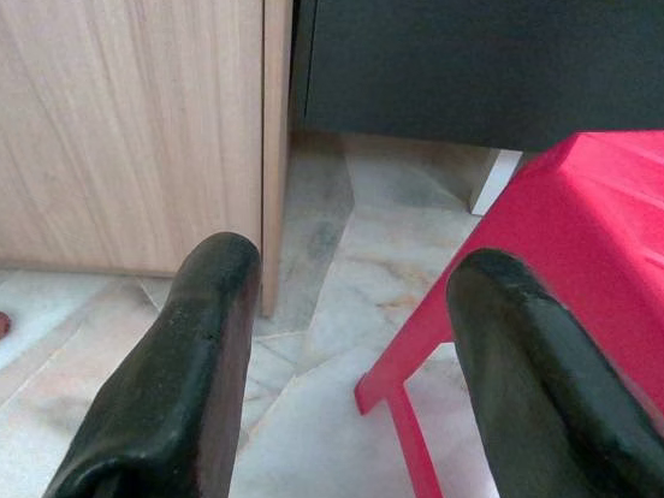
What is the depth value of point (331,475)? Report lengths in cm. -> 59.6 cm
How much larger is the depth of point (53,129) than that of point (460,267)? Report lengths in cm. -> 36.7 cm
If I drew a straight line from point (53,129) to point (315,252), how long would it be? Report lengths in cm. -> 45.4 cm
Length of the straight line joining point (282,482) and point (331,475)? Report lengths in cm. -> 6.1 cm
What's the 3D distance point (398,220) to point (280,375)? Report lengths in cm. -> 37.9 cm
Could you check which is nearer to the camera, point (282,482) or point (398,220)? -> Point (282,482)
